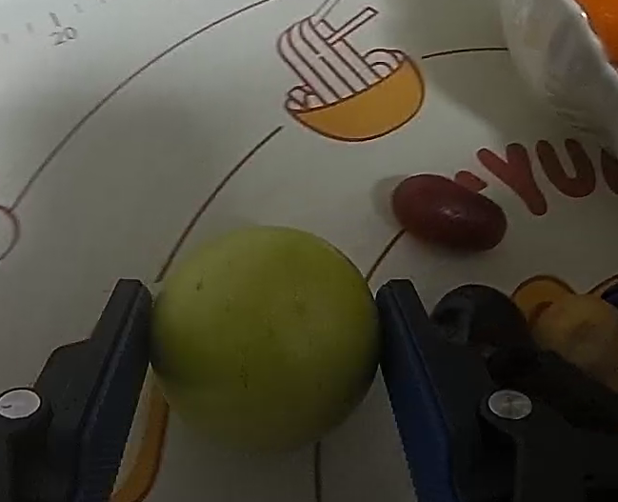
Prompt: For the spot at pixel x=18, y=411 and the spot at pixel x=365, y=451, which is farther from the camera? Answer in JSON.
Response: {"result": "spot at pixel x=365, y=451"}

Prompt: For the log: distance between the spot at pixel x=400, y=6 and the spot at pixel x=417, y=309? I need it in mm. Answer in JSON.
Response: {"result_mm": 148}

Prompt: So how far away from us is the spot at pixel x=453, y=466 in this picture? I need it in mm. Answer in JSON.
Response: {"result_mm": 77}

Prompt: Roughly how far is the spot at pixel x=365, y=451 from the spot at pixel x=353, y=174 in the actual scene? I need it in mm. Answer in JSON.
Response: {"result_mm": 81}

